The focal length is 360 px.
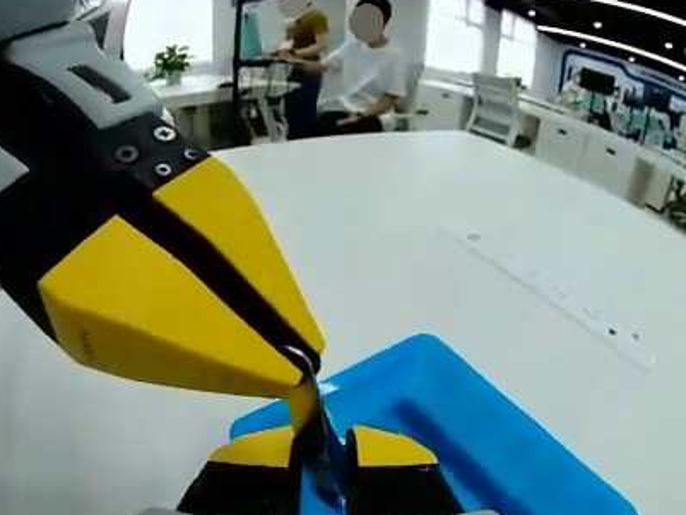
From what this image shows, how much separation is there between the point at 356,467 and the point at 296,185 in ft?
1.56

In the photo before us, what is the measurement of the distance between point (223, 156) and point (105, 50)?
1.152 ft

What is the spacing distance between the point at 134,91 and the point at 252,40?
1.91m

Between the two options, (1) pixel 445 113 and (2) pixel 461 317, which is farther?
(1) pixel 445 113

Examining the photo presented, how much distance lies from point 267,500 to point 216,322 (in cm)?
4.3

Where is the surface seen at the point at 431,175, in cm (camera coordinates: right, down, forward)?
(15.6, -14.2, 60.3)

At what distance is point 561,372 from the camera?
0.792 feet

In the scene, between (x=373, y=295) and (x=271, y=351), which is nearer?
(x=271, y=351)

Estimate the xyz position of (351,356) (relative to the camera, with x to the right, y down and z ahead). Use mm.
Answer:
(7, 71, 251)

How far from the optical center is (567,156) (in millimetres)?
2088

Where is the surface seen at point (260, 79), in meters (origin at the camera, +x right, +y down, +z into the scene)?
(-0.488, -1.081, 1.955)

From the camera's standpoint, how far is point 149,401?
0.648ft

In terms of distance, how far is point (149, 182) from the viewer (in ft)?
0.20

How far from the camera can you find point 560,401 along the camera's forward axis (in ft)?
0.71

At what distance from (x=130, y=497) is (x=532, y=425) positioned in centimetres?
21.3

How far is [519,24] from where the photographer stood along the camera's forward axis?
448.4 cm

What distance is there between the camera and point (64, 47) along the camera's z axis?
0.221ft

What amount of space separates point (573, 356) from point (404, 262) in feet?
0.63

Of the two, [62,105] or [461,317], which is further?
[461,317]

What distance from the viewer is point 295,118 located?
2255mm

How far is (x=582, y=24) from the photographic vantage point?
3825 mm

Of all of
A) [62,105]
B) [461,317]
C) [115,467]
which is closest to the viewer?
[62,105]

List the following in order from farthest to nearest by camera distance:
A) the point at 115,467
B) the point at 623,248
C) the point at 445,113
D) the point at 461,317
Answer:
the point at 445,113 > the point at 623,248 > the point at 461,317 > the point at 115,467
